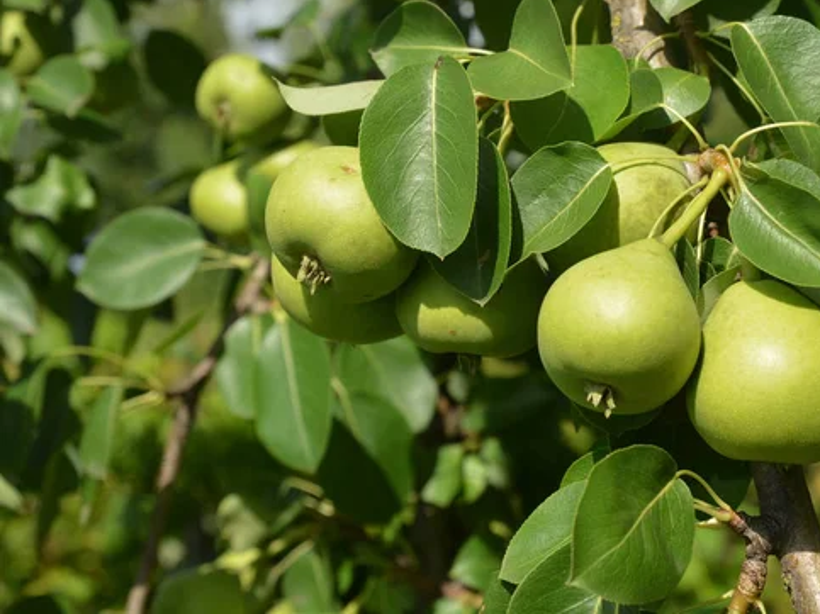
[request] Whats the length of the leaf at [423, 155]
In cm, please. Just the number.
[reply] 6.3
[request] Before I do anything, I need to know how wide the pear stem at [695, 207] is. In cm, please. Just the number.
[reply] 0.5
[request] What would you say the width of the leaf at [423, 155] is (cm)? Just the number.
[reply] 3.9
